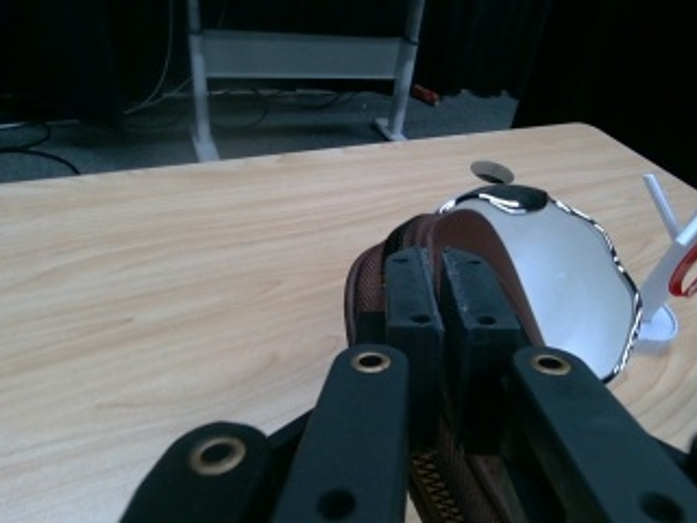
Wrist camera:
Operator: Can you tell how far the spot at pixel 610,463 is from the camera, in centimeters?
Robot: 5.0 centimetres
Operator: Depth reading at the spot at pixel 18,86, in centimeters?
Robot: 158.2 centimetres
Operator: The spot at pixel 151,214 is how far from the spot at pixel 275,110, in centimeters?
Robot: 177.7 centimetres
